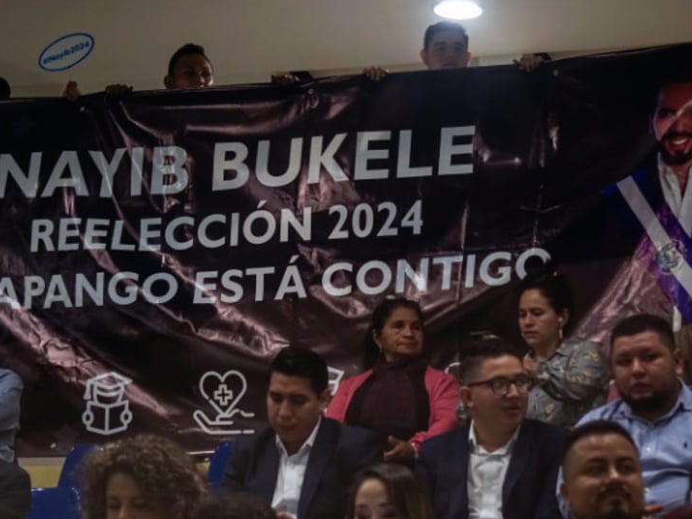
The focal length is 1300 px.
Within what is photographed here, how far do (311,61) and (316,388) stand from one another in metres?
2.59

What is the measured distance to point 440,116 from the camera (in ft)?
14.2

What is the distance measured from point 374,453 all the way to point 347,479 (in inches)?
4.4

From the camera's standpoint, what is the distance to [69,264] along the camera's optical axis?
4.58 m

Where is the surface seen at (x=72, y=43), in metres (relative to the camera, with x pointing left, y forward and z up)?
(1.25, 5.94, 0.98)

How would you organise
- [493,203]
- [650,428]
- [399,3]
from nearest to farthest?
[650,428], [493,203], [399,3]

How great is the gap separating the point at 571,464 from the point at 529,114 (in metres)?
1.39

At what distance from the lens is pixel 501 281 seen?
162 inches

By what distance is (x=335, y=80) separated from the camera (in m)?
4.49

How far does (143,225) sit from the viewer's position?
453 centimetres

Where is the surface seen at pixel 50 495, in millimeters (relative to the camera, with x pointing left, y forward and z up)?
(926, 4067, -739)

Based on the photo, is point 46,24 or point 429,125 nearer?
point 429,125

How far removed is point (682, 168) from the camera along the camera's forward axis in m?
3.97

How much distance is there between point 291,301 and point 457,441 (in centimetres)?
94

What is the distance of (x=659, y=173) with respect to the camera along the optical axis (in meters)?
3.99

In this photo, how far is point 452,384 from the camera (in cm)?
398

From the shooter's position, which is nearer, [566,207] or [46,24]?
[566,207]

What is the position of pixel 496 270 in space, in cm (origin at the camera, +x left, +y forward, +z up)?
(-48, 413, -3)

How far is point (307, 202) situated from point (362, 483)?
1.20 metres

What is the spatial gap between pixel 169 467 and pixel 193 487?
0.09m

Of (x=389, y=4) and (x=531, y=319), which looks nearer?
(x=531, y=319)

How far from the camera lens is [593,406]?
3.76 m

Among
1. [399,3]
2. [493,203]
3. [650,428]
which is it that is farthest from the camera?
[399,3]
